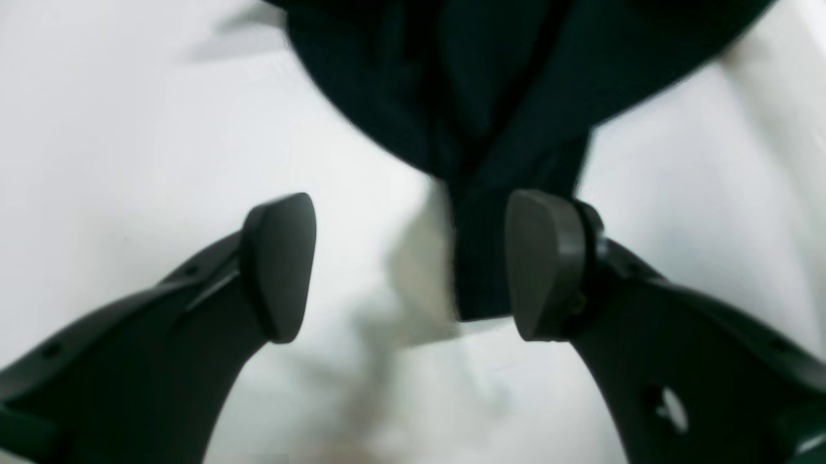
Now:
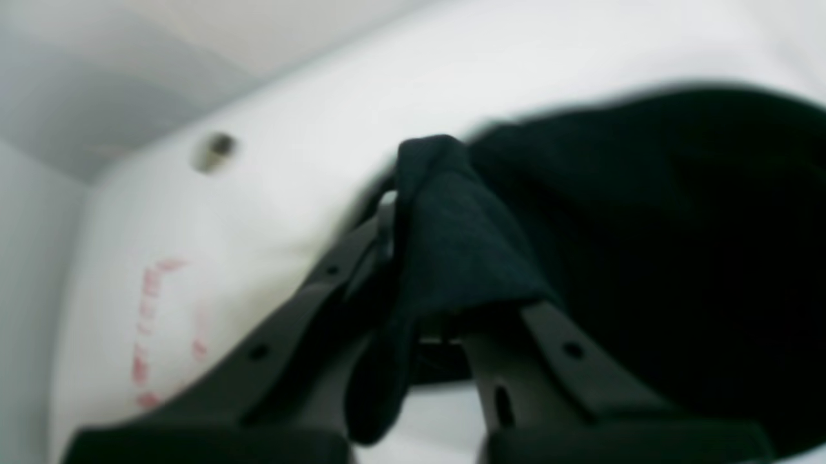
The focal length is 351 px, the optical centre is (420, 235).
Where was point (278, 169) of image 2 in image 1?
out of view
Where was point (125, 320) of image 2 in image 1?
out of view
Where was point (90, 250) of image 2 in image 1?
out of view
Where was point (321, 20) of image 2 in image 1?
out of view
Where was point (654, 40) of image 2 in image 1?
out of view
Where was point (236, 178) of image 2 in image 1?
out of view
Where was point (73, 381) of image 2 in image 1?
out of view
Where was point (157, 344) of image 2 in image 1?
out of view
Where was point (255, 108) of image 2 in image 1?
out of view
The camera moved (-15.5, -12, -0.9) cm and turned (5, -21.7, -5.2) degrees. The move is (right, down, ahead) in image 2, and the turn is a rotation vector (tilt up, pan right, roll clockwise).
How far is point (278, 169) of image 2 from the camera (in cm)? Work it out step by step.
In image 1: out of view, so can't triangulate
Estimated depth ≈ 38.6 cm
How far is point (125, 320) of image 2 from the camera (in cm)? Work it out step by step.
In image 1: out of view, so can't triangulate
Estimated depth ≈ 39.4 cm
